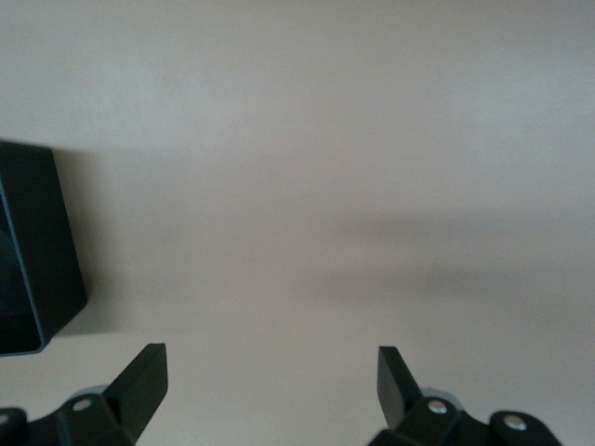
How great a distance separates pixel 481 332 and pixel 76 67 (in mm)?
637

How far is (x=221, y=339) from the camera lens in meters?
0.506

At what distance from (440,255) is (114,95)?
1.540ft

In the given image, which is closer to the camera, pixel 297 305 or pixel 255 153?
pixel 255 153

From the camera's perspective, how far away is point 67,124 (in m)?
0.455

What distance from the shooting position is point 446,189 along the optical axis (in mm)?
466

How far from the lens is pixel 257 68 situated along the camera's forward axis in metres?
0.442

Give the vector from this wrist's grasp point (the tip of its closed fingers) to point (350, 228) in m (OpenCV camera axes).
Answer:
(0.078, -0.055, 0.312)

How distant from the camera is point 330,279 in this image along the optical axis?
1.603 feet

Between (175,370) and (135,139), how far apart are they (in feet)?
1.066

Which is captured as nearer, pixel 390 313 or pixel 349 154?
pixel 349 154

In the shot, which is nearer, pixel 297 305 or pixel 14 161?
pixel 14 161

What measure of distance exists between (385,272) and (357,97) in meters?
0.232

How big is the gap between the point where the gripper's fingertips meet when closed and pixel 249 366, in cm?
38.2

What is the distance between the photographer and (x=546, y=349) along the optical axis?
1.655ft

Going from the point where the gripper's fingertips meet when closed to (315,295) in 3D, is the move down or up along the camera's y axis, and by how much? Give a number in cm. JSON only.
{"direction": "down", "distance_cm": 3.8}

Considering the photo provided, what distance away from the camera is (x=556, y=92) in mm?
444

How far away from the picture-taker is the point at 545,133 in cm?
45.2

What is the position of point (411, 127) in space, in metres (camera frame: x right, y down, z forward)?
(0.141, -0.122, 0.453)

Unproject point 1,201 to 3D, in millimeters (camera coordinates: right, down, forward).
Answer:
(-378, -29, 451)

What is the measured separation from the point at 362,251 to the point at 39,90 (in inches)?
18.09

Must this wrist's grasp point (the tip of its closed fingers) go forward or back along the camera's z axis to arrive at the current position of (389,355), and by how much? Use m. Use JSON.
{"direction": "back", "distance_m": 0.027}

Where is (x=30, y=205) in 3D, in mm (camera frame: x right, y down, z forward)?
(-305, -21, 402)

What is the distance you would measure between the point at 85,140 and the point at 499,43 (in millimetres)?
532

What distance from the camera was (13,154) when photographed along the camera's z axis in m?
0.387
